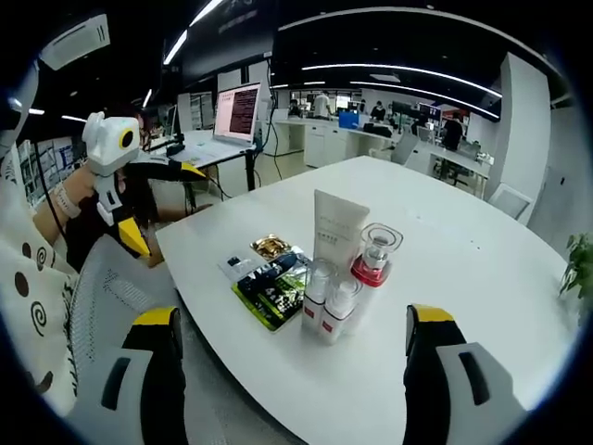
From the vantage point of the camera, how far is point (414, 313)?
0.271 ft

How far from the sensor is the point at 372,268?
17.9 centimetres

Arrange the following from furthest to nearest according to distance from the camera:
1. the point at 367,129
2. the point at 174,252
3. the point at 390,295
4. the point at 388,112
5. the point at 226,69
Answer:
the point at 388,112 → the point at 367,129 → the point at 226,69 → the point at 174,252 → the point at 390,295

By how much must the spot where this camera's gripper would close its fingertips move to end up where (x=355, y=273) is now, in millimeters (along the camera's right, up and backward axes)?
(51, 4, -60)

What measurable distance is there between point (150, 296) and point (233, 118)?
68.7 cm

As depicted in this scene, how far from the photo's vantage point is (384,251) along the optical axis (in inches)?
6.57

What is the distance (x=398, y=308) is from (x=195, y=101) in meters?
6.214

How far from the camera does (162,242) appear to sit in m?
0.410

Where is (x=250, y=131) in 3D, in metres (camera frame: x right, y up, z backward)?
(-0.149, 0.316, -0.613)

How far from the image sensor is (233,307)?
0.281m

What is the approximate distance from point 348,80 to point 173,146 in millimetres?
5363

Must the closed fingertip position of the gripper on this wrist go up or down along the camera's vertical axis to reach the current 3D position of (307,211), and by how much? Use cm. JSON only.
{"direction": "up", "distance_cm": 8.5}

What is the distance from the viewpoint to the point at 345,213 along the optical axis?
0.603 ft

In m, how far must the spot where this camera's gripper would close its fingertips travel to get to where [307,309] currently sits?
0.109

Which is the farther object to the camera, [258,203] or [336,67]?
[336,67]

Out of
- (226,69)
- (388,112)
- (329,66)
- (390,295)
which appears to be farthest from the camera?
(388,112)

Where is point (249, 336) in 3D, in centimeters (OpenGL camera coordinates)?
(-6.3, -16.2, -24.0)

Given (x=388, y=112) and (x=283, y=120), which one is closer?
(x=283, y=120)

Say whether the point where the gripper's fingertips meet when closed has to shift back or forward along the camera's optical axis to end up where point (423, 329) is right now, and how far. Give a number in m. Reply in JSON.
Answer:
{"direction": "back", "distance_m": 0.061}

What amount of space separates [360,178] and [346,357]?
70.0cm

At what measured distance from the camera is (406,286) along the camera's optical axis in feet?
1.008

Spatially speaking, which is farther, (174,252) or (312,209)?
(312,209)

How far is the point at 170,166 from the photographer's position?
0.786 ft

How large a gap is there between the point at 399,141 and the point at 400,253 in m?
2.036

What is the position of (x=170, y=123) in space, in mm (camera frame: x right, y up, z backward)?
(-871, 697, -1046)

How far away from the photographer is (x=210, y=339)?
0.229 m

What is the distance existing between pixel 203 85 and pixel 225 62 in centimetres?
527.6
